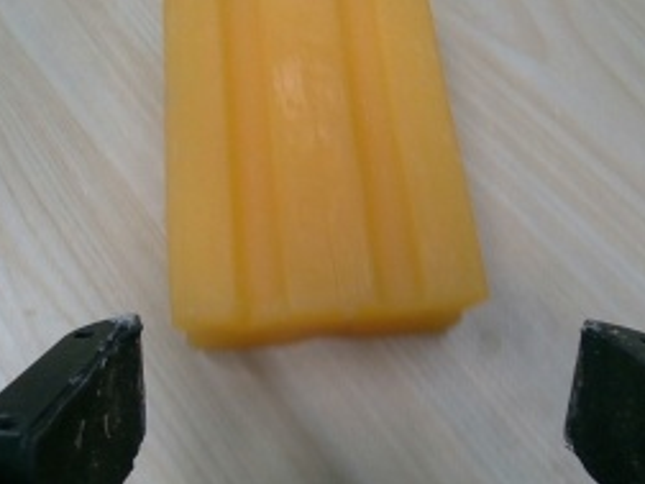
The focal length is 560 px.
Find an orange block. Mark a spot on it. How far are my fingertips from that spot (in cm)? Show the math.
Where the fingertips would meet: at (345, 336), depth ≈ 11.2 cm
Orange block: at (323, 224), depth ≈ 13.0 cm
Ahead = object depth − fingertip depth = 13.0 − 11.2 = 1.8 cm
Right of the fingertips ≈ -0.4 cm
Down from the fingertips ≈ -2.5 cm
Straight-line distance = √(ahead² + right² + down²) = √(1.8² + (-0.4)² + (-2.5)²) = 3.1 cm
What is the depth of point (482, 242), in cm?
16.3
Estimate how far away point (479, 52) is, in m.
0.181
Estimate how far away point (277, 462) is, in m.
0.142
